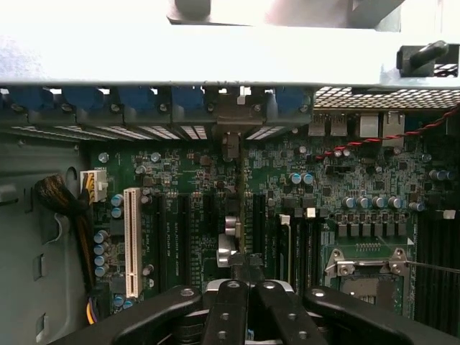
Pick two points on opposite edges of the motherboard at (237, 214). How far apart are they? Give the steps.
Actual span ~ 27.6 cm
Endpoints: (92, 212), (418, 217)
Span in the image = sqrt((418 - 92)**2 + (217 - 212)**2) = 326 px
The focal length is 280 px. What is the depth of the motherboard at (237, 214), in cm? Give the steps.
Distance from the camera = focal length * actual span / span in the image = 280 * 27.6 / 326 = 23.7 cm
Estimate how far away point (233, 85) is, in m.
0.08
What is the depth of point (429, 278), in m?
0.24
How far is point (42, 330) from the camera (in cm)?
17.5
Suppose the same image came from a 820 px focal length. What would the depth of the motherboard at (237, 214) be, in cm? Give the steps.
Distance from the camera = focal length * actual span / span in the image = 820 * 27.6 / 326 = 69.4 cm
